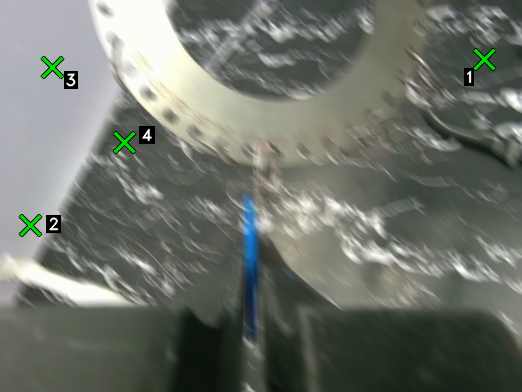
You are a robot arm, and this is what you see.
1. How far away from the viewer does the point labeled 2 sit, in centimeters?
About 59.7 cm.
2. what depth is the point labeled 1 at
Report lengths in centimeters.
About 38.6 cm.
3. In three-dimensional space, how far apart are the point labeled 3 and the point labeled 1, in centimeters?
About 62.2 cm.
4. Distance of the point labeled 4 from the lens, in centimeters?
About 60.0 cm.
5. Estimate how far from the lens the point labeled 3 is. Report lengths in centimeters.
About 57.4 cm.
